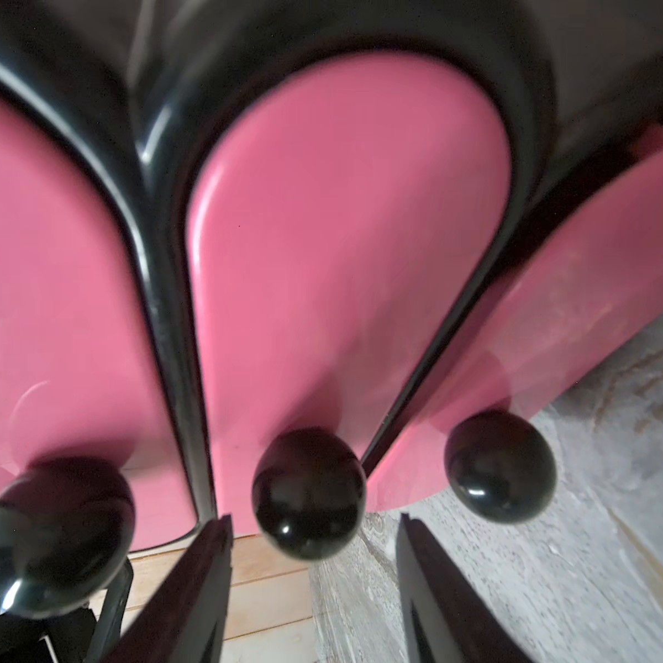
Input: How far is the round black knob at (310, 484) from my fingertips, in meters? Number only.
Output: 0.018
